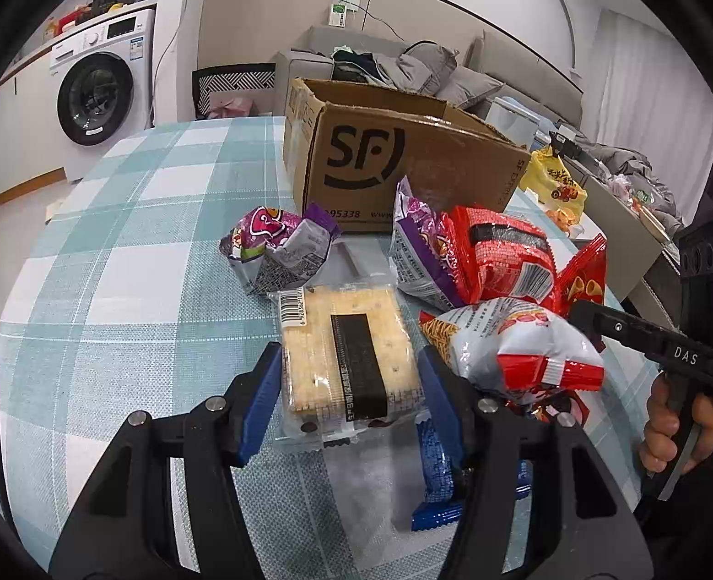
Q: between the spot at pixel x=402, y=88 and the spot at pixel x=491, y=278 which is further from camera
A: spot at pixel x=402, y=88
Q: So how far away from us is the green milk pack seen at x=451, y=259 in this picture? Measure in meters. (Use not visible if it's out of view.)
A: not visible
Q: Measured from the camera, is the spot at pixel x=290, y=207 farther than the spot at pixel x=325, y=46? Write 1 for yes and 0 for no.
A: 0
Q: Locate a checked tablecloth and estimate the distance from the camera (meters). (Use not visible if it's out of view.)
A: x=130, y=274, 0.157 m
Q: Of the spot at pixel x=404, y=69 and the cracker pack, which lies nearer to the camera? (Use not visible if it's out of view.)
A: cracker pack
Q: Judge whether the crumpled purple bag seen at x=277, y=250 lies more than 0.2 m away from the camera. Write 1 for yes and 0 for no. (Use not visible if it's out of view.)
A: 0
